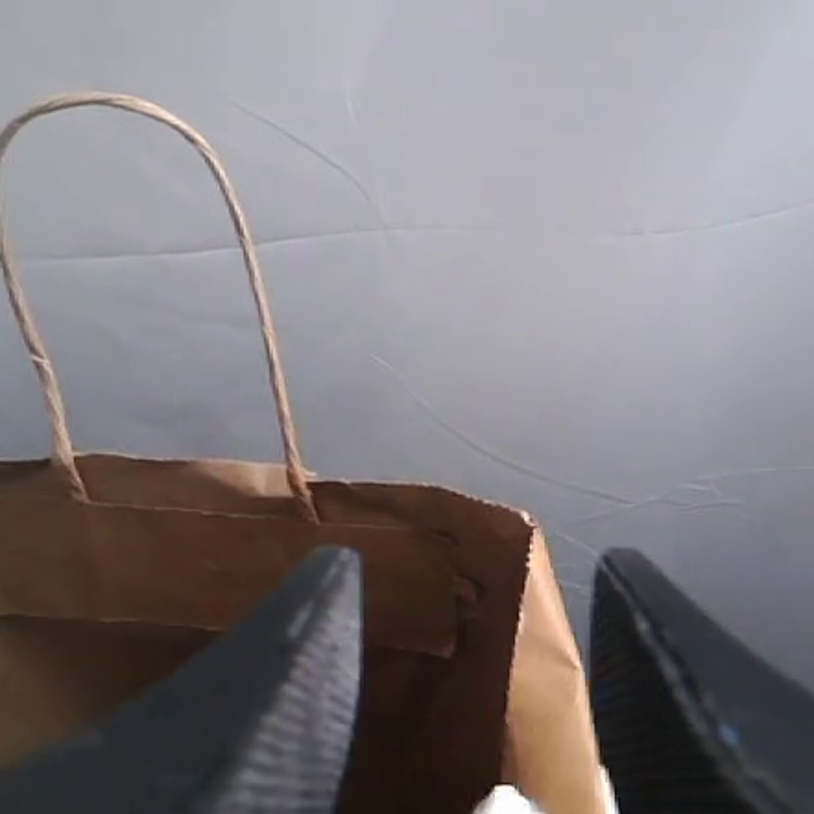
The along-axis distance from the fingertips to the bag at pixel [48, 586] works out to 141 millimeters.
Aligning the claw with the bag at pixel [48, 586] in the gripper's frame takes 125 millimeters to the left and 74 millimeters down.
